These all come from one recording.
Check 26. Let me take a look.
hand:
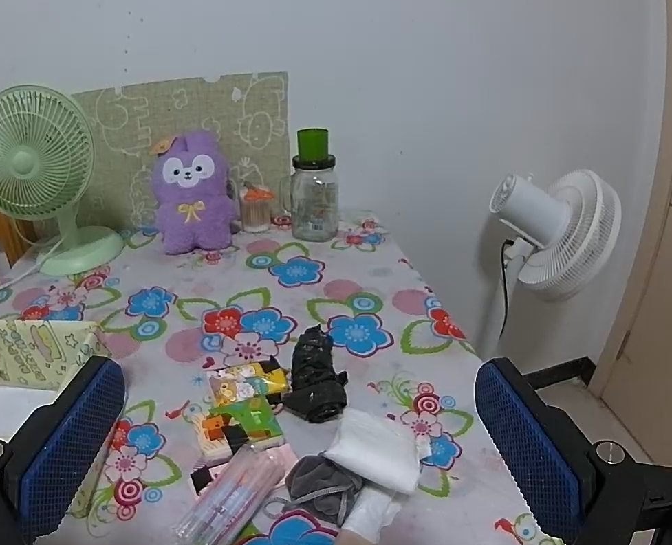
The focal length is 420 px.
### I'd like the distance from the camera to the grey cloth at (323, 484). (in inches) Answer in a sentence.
The camera is separated from the grey cloth at (323, 484) by 11.2 inches.

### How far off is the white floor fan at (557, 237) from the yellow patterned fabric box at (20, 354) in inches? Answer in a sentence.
Between the yellow patterned fabric box at (20, 354) and the white floor fan at (557, 237), the distance is 34.6 inches.

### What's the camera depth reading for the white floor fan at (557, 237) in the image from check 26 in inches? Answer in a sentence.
Along the camera's viewing axis, the white floor fan at (557, 237) in the image from check 26 is 29.9 inches out.

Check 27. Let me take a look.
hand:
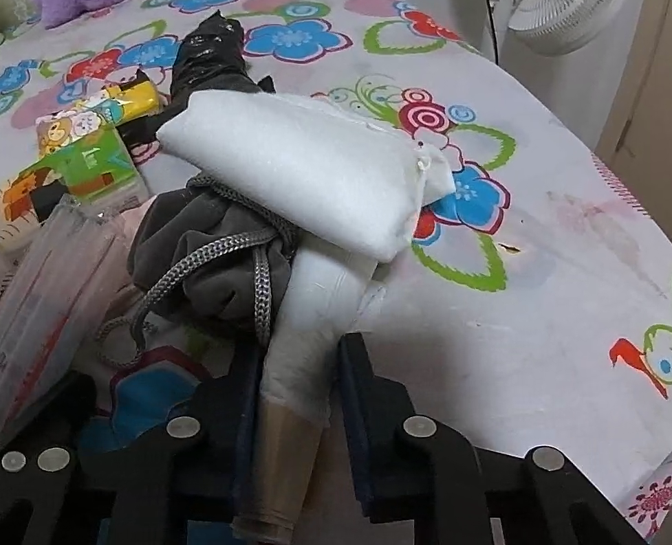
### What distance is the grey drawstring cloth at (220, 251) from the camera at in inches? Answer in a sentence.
The z-distance from the camera to the grey drawstring cloth at (220, 251) is 4.3 inches.

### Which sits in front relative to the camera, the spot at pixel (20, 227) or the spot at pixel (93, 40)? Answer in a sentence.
In the comparison between the spot at pixel (20, 227) and the spot at pixel (93, 40), the closer to the camera is the spot at pixel (20, 227).

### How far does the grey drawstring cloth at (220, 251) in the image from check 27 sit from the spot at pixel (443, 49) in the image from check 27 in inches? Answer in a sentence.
From the spot at pixel (443, 49) in the image from check 27 to the grey drawstring cloth at (220, 251) in the image from check 27 it is 9.4 inches.

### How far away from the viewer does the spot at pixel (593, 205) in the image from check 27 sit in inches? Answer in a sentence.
Along the camera's viewing axis, the spot at pixel (593, 205) in the image from check 27 is 6.7 inches out.

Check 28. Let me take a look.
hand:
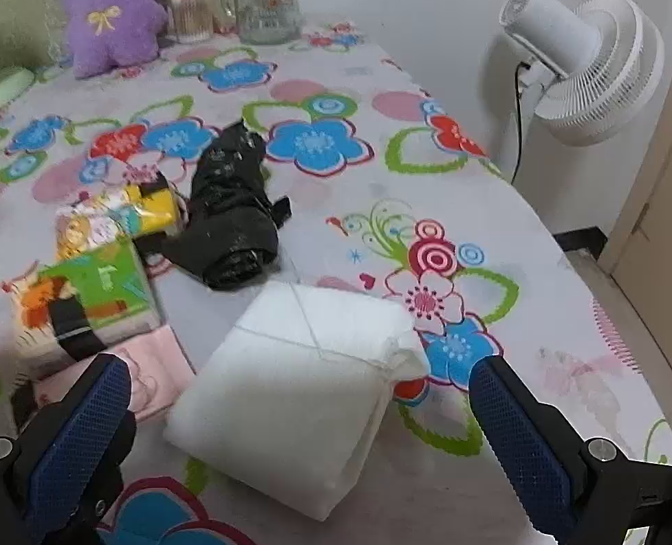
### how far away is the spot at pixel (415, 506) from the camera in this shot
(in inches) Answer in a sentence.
The estimated depth of the spot at pixel (415, 506) from the camera is 5.4 inches.

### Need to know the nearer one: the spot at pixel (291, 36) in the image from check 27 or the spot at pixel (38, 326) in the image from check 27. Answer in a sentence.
For the spot at pixel (291, 36) in the image from check 27 versus the spot at pixel (38, 326) in the image from check 27, closer to the camera is the spot at pixel (38, 326) in the image from check 27.

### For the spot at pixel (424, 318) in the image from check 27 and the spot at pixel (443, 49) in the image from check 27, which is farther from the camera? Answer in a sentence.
Between the spot at pixel (424, 318) in the image from check 27 and the spot at pixel (443, 49) in the image from check 27, the more distant from the lens is the spot at pixel (443, 49) in the image from check 27.

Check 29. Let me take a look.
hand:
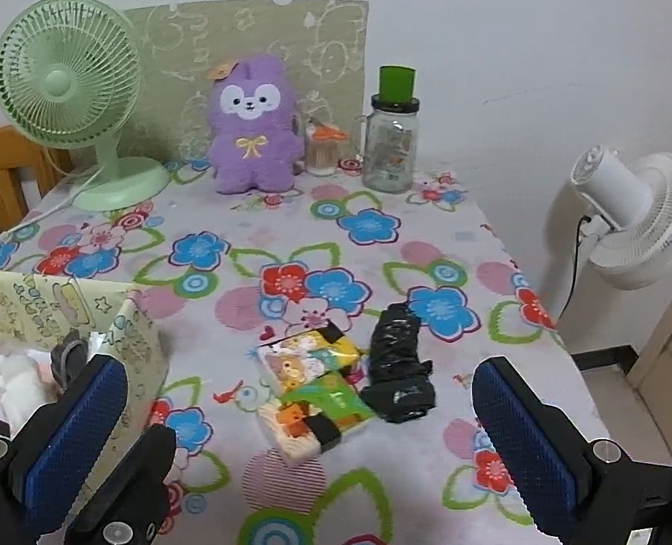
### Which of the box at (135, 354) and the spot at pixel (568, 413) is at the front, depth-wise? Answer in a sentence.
Out of the box at (135, 354) and the spot at pixel (568, 413), closest to the camera is the box at (135, 354).

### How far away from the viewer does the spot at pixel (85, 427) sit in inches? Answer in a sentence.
In this image, the depth of the spot at pixel (85, 427) is roughly 3.2 inches.

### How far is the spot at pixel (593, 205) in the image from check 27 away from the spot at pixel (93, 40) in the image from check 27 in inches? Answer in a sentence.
The actual distance between the spot at pixel (593, 205) in the image from check 27 and the spot at pixel (93, 40) in the image from check 27 is close to 16.9 inches.

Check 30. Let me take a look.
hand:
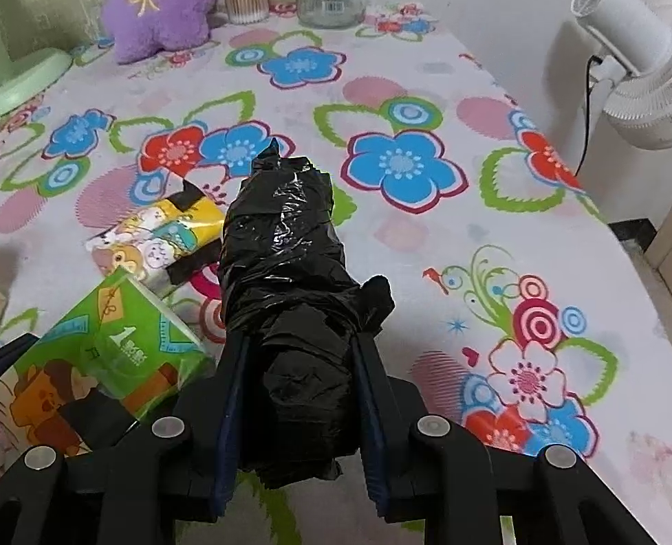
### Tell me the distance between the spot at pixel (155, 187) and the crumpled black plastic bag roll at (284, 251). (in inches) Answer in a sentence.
The vector from the spot at pixel (155, 187) to the crumpled black plastic bag roll at (284, 251) has a length of 7.0 inches.

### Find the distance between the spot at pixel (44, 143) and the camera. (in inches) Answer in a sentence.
The distance from the camera to the spot at pixel (44, 143) comes out to 12.3 inches.

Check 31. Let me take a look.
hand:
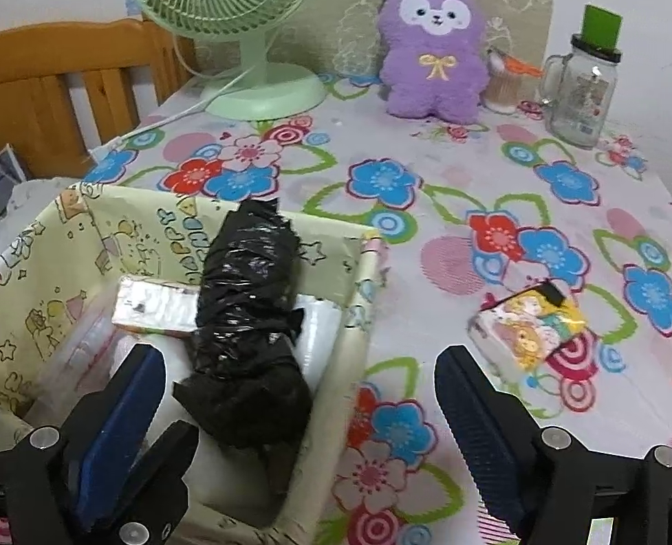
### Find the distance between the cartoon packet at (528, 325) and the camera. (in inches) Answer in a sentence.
The range from the camera to the cartoon packet at (528, 325) is 10.0 inches.

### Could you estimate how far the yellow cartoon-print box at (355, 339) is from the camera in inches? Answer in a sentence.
The distance from the camera to the yellow cartoon-print box at (355, 339) comes out to 6.3 inches.

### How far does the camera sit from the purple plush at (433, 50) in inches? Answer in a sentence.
The purple plush at (433, 50) lies at roughly 17.7 inches from the camera.

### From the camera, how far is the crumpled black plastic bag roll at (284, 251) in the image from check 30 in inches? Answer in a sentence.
Judging by eye, the crumpled black plastic bag roll at (284, 251) in the image from check 30 is 5.0 inches from the camera.

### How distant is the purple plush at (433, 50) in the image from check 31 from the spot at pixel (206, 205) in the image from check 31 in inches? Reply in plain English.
Straight-line distance, the spot at pixel (206, 205) in the image from check 31 to the purple plush at (433, 50) in the image from check 31: 14.9 inches.

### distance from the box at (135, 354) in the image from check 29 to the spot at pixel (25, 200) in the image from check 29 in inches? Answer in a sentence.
The direct distance between the box at (135, 354) in the image from check 29 and the spot at pixel (25, 200) in the image from check 29 works out to 27.5 inches.

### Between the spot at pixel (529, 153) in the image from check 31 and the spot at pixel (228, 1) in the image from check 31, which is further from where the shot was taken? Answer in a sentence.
Looking at the spot at pixel (228, 1) in the image from check 31 and the spot at pixel (529, 153) in the image from check 31, the one further back is the spot at pixel (529, 153) in the image from check 31.

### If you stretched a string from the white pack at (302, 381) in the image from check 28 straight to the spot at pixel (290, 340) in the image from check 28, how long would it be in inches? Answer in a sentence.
The spot at pixel (290, 340) in the image from check 28 lies at a distance from the white pack at (302, 381) in the image from check 28 of about 0.7 inches.

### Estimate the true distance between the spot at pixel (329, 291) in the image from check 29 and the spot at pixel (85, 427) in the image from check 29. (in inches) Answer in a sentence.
The direct distance between the spot at pixel (329, 291) in the image from check 29 and the spot at pixel (85, 427) in the image from check 29 works out to 14.3 inches.

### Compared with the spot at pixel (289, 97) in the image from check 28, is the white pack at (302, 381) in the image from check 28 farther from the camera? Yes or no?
No.

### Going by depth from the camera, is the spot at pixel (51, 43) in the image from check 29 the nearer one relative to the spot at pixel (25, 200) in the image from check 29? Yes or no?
Yes.

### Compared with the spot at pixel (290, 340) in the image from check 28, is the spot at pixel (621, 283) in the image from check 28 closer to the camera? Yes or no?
No.

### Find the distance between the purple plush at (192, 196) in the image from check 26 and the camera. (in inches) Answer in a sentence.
The depth of the purple plush at (192, 196) in the image from check 26 is 26.1 inches.

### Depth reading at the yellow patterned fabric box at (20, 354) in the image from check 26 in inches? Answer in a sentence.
The picture puts the yellow patterned fabric box at (20, 354) in the image from check 26 at a depth of 13.3 inches.

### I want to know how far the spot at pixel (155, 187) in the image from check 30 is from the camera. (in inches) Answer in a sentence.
The spot at pixel (155, 187) in the image from check 30 has a depth from the camera of 10.3 inches.

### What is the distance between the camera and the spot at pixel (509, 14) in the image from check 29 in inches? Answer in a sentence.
From the lens, the spot at pixel (509, 14) in the image from check 29 is about 23.4 inches away.

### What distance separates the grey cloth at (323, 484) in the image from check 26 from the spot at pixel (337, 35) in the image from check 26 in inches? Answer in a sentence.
The real-world distance between the grey cloth at (323, 484) in the image from check 26 and the spot at pixel (337, 35) in the image from check 26 is approximately 28.2 inches.

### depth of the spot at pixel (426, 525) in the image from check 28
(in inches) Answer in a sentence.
Judging by eye, the spot at pixel (426, 525) in the image from check 28 is 5.2 inches from the camera.

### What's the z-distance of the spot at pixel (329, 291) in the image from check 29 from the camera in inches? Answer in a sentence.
From the lens, the spot at pixel (329, 291) in the image from check 29 is about 17.4 inches away.

